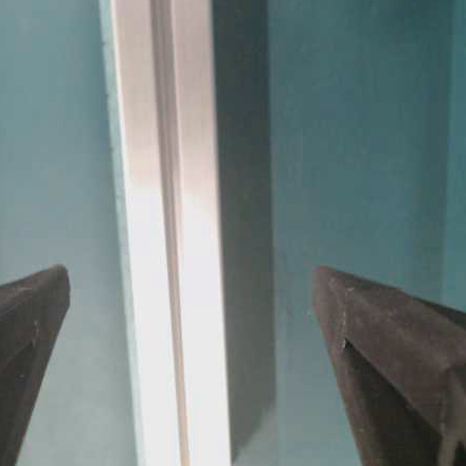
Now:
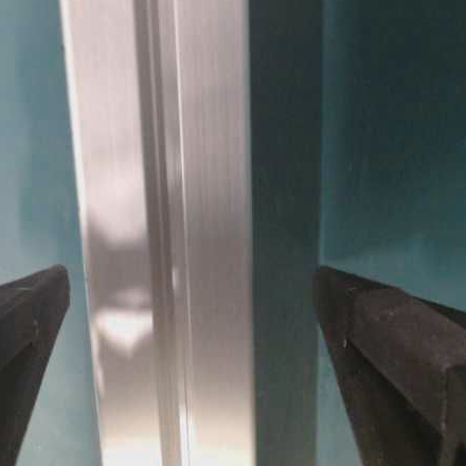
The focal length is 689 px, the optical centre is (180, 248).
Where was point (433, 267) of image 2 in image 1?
[343, 228]
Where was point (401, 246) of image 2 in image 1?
[322, 214]
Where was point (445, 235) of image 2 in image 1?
[350, 207]
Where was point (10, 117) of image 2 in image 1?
[68, 132]
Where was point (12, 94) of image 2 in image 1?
[70, 118]
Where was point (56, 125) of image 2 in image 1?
[98, 137]
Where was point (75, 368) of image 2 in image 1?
[108, 301]
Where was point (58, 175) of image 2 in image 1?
[99, 169]
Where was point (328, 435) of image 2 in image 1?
[280, 347]
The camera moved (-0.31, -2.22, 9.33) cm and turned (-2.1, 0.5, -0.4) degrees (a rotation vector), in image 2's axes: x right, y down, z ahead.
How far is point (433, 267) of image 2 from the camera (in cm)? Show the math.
Match in image 1: (343, 228)
Lens distortion: small
Without the rotation = (343, 228) rotated by (2.1, -0.5, 0.4) degrees = (337, 204)
Shift in x = 337 − 433 = -96 px
Pixels from centre = 337 − 180 = 157 px
Depth = (focal length × move right − pixels from centre × move ahead) ÷ shift = (689 × (-0.31) − 157 × 9.33) ÷ (-96) = (-213.59 − 1464.81) ÷ (-96) = -1678.4 ÷ (-96) = 17.5 cm
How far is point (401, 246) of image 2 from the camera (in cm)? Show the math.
Match in image 1: (322, 214)
Lens distortion: small
Without the rotation = (322, 214) rotated by (2.1, -0.5, 0.4) degrees = (316, 190)
Shift in x = 316 − 401 = -85 px
Pixels from centre = 316 − 180 = 136 px
Depth = (focal length × move right − pixels from centre × move ahead) ÷ shift = (689 × (-0.31) − 136 × 9.33) ÷ (-85) = (-213.59 − 1268.88) ÷ (-85) = -1482.47 ÷ (-85) = 17.4 cm
